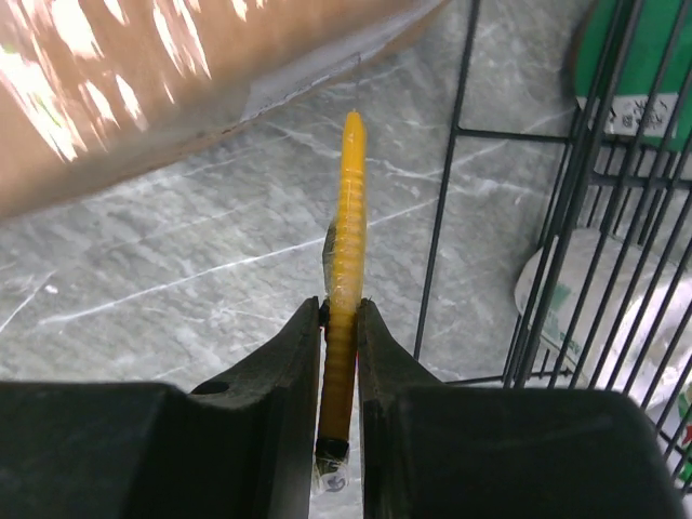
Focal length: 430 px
Between the surface at [633, 318] and the surface at [609, 167], which is nearer the lens? Use a full sentence.
Of the two, the surface at [609, 167] and the surface at [633, 318], the one nearest the camera is the surface at [633, 318].

For this image, determine the depth of the surface at [39, 254]. (Unit: centimeters) Use a full sentence.
The surface at [39, 254] has a depth from the camera of 29.6 cm.

Find the distance between the surface at [609, 167] and the surface at [39, 254]. (Unit: centimeters) Use a full sentence.
A straight line from the surface at [609, 167] to the surface at [39, 254] would be 42.5 cm long.

